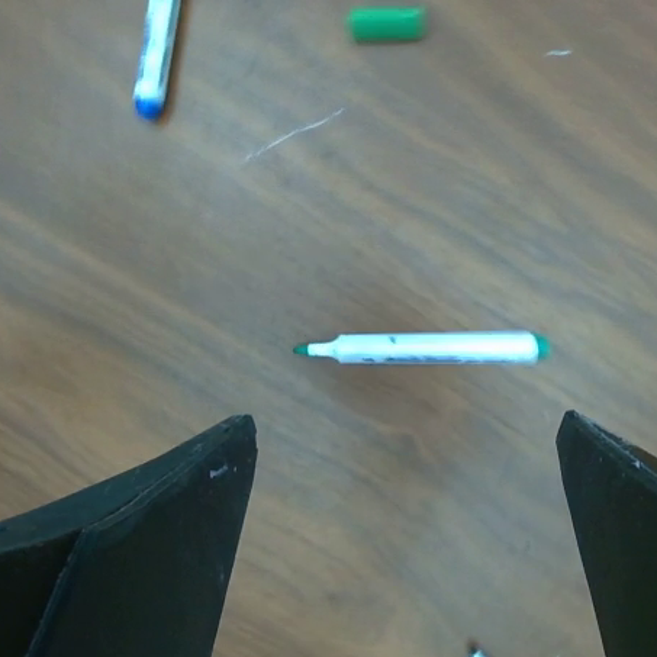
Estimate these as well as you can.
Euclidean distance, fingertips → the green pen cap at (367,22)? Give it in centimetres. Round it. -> 18 centimeters
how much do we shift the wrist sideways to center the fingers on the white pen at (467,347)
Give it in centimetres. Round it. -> right: 3 centimeters
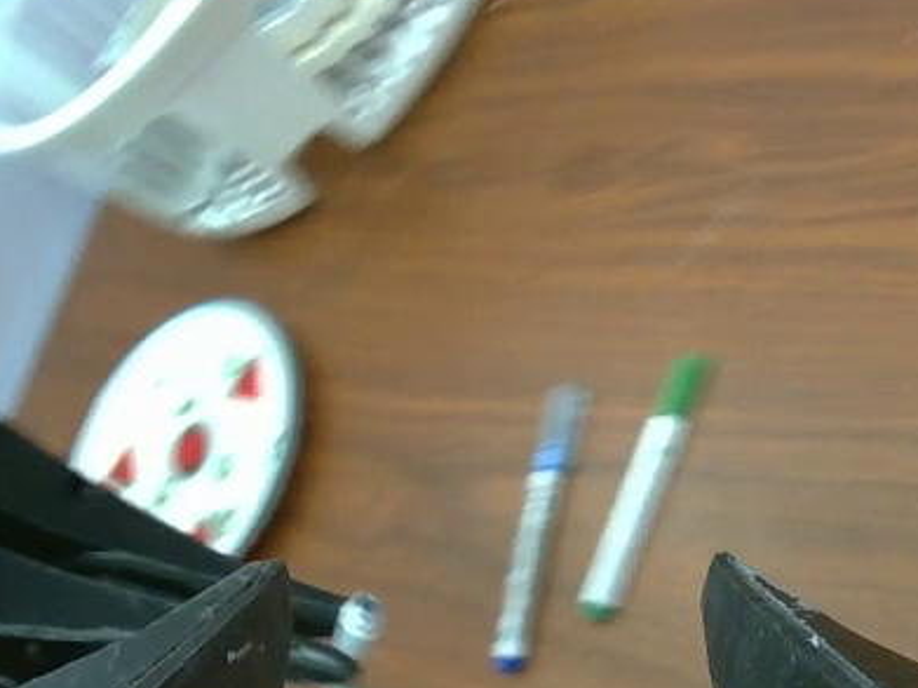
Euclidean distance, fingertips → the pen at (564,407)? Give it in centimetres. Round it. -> 29 centimeters
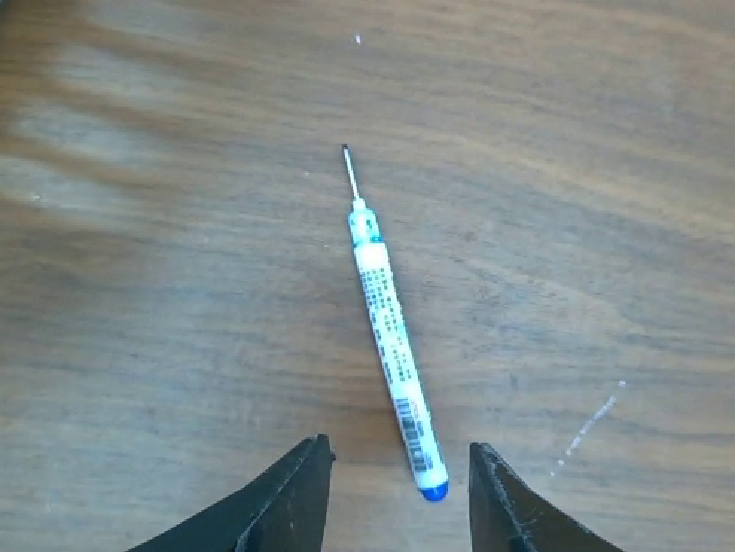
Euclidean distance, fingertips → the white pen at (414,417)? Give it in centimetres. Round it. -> 5 centimeters
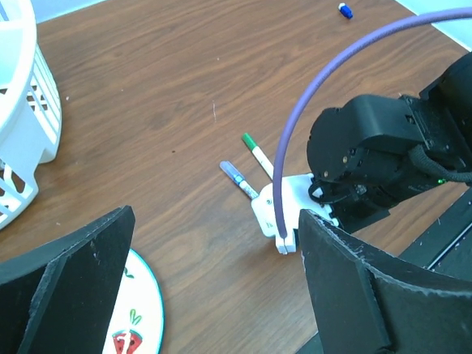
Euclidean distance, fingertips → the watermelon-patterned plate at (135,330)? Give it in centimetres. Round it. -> 28 centimeters
